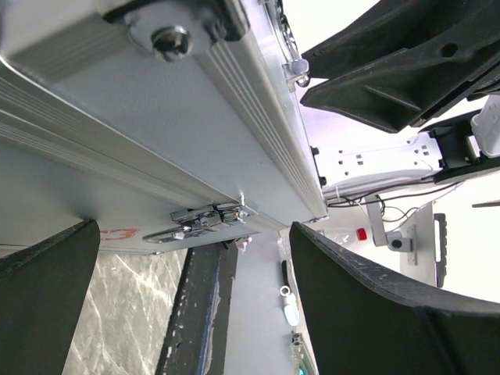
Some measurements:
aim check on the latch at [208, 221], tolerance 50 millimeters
Yes

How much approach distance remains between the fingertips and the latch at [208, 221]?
About 19 millimeters

